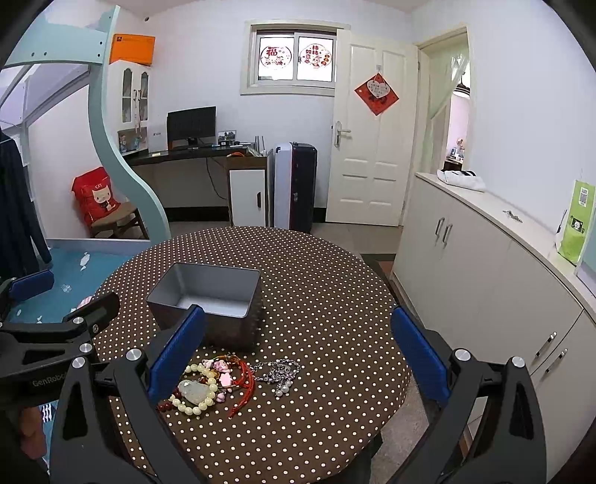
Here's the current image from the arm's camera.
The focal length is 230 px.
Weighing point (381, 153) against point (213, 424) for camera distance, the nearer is point (213, 424).
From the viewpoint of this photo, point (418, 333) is 8 cm away.
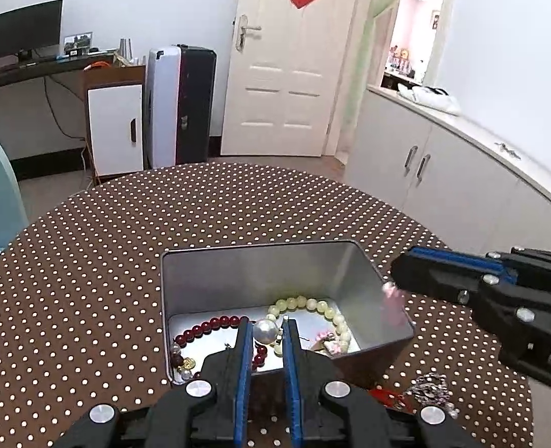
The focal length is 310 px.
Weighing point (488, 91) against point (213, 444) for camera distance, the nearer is point (213, 444).
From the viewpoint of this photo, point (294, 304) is 25 cm away.
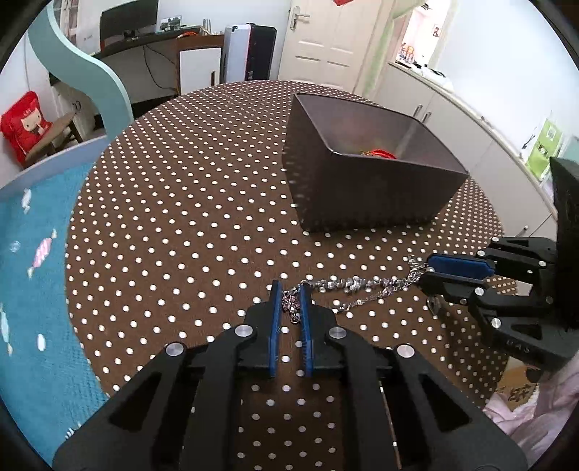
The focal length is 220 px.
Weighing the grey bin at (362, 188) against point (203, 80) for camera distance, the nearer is the grey bin at (362, 188).
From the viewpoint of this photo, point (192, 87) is 113 cm away.
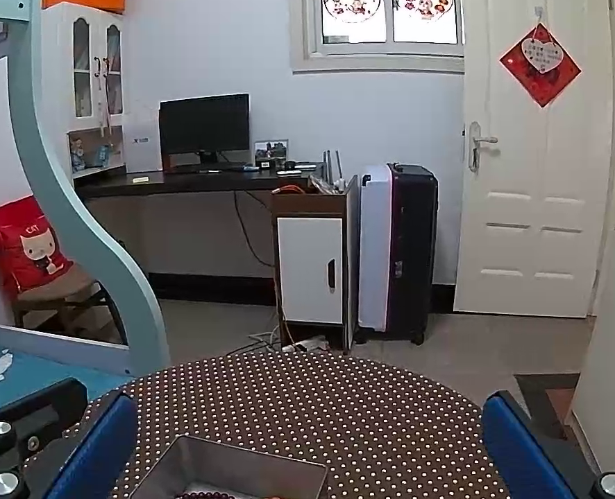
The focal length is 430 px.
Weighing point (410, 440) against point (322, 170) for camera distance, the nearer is point (410, 440).
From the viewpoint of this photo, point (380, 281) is 187 cm away.
